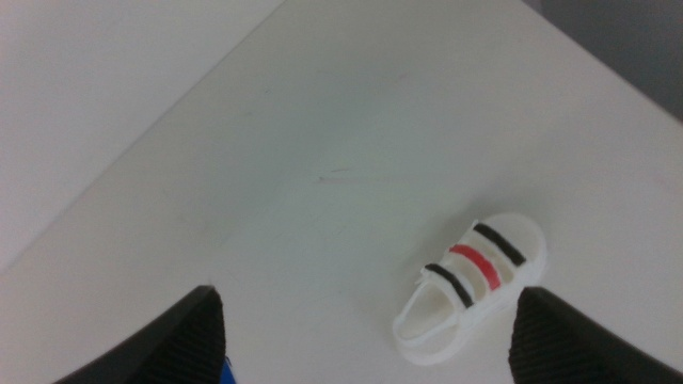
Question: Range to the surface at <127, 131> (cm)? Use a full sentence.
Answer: The estimated depth of the surface at <127, 131> from the camera is 56.8 cm.

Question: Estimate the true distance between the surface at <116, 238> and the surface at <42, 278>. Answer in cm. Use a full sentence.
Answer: The straight-line distance between the surface at <116, 238> and the surface at <42, 278> is 11.8 cm.

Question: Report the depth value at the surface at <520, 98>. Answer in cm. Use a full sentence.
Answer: The z-distance from the camera to the surface at <520, 98> is 39.1 cm.

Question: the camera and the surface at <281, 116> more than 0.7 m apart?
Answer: No

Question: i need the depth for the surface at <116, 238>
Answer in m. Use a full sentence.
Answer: The camera sees the surface at <116, 238> at a depth of 0.562 m.

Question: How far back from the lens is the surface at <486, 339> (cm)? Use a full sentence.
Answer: In camera coordinates, the surface at <486, 339> has a depth of 34.7 cm.

